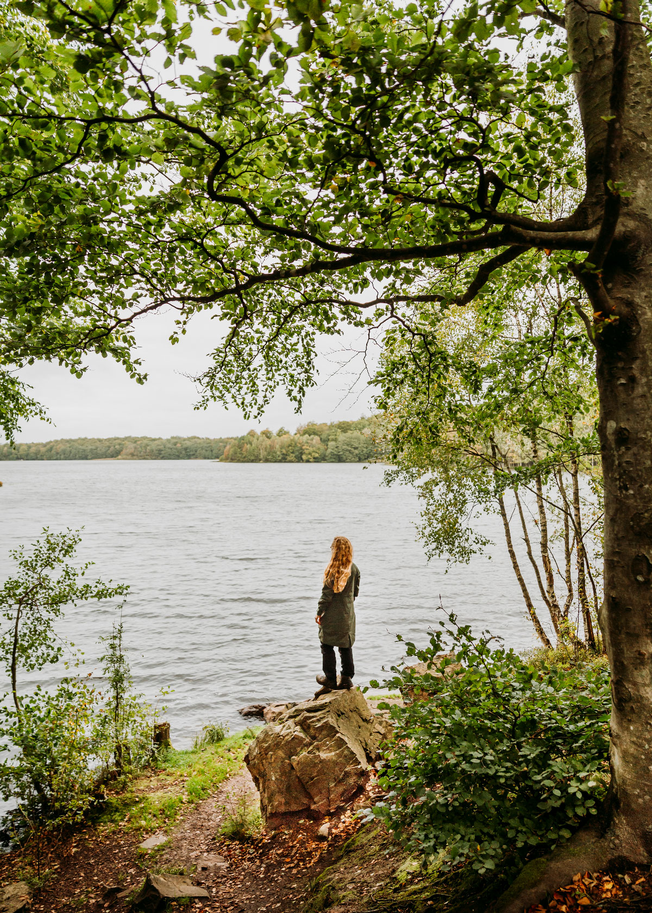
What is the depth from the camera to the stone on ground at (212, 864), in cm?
651.6
